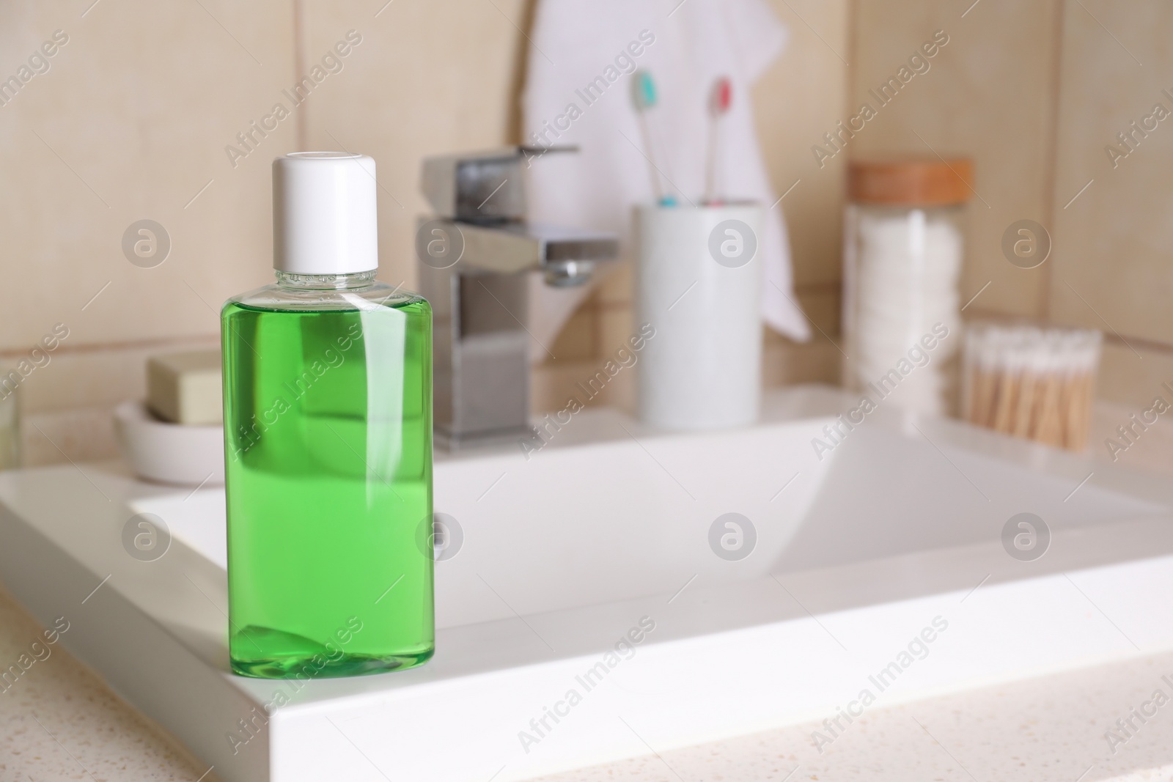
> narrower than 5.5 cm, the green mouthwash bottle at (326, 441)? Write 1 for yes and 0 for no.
0
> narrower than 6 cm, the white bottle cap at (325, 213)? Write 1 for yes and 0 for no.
1
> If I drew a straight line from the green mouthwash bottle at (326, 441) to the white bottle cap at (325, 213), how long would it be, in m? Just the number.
0.076
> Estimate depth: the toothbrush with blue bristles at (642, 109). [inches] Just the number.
38.1
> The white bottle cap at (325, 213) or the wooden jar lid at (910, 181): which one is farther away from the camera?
wooden jar lid
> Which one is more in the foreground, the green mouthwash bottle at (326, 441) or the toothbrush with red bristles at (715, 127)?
green mouthwash bottle
